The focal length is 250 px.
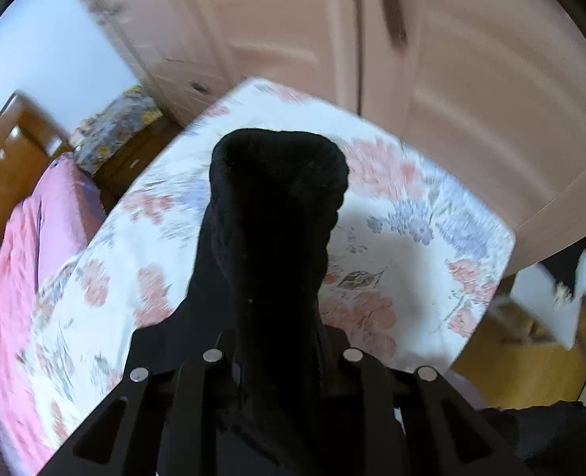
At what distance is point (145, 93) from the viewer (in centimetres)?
105.2

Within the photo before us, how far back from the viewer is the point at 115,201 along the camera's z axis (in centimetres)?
117.7

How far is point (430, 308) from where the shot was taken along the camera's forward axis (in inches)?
10.32

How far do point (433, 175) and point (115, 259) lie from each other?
54.8 cm

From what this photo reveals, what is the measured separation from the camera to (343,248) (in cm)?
30.5

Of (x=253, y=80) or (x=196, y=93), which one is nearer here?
(x=253, y=80)

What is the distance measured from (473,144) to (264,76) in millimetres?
425

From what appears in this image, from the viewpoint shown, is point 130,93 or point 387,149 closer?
point 387,149

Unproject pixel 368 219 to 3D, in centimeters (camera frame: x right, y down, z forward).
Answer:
(9.9, -2.4, 31.3)

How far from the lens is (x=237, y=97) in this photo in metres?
0.443

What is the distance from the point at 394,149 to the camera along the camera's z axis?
0.345 m

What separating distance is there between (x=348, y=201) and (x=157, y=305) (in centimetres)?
31.2

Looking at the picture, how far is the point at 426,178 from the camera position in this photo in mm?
322

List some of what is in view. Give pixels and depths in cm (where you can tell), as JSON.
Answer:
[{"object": "floral bedspread", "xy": [405, 242], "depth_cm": 29.5}, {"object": "black pants", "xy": [278, 226]}, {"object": "pink quilt", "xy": [15, 242]}, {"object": "wooden headboard", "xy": [3, 147]}]

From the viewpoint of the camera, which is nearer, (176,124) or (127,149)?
(127,149)

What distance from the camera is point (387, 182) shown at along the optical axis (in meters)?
0.327

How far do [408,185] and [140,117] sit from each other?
1348 millimetres

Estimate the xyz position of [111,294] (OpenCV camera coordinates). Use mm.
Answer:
(-317, 95, 334)
